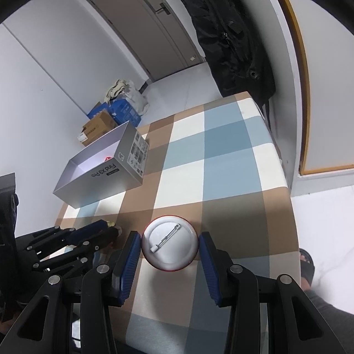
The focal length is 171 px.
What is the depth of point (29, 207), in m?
0.784
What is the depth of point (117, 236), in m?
0.202
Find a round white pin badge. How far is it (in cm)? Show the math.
Pixel: (170, 243)
Edge pixels: (170, 215), (170, 272)
Size in pixels = 272 - 215 = 57 px
Physical size: about 4.1 cm
Depth = focal length * physical size / size in pixels = 171 * 4.1 / 57 = 12.3 cm
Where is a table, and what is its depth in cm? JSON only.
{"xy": [221, 171], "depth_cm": 18.6}
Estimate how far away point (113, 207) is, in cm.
25.3
